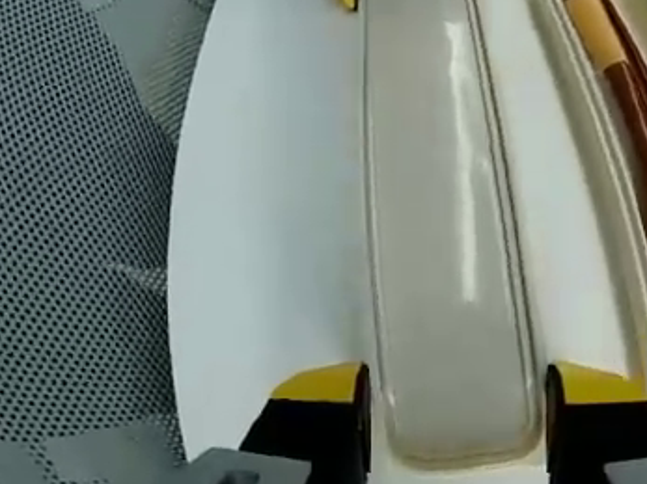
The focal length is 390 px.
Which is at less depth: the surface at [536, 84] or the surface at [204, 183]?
The surface at [536, 84].
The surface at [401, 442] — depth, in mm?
116 mm.
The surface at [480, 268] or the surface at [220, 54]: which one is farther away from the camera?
The surface at [220, 54].
